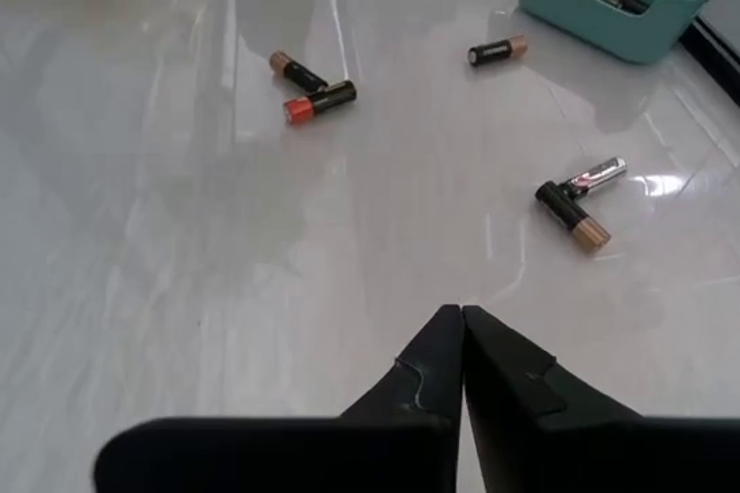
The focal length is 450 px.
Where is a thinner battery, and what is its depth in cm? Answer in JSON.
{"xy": [310, 104], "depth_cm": 28.6}
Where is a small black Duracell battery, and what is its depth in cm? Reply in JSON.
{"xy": [509, 48], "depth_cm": 34.6}
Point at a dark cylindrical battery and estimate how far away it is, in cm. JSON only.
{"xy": [289, 69], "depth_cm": 30.5}
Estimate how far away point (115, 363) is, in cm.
19.5
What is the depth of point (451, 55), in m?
0.353
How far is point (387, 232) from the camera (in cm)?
24.8
